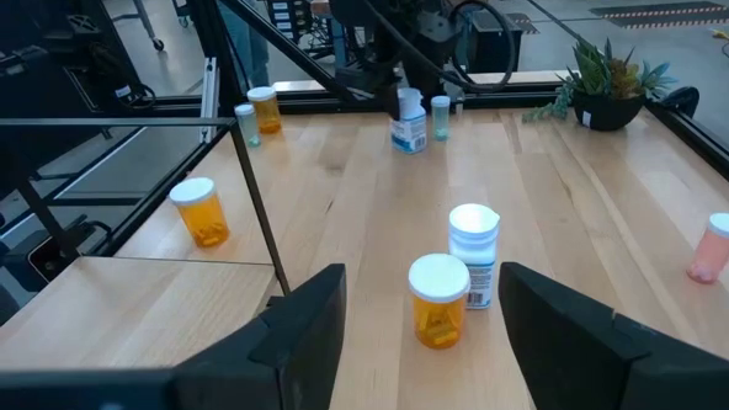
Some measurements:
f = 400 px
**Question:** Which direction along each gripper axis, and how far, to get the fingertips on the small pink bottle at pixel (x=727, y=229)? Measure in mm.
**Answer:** right 262 mm, down 68 mm, forward 202 mm

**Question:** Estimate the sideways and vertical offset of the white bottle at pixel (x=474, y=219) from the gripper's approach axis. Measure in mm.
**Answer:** right 53 mm, down 59 mm

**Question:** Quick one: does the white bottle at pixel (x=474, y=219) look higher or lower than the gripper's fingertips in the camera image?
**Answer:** higher

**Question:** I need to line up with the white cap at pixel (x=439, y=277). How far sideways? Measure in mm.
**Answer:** right 22 mm

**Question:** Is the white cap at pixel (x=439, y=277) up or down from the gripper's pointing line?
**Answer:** down

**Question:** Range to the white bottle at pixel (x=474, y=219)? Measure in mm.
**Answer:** 317 mm

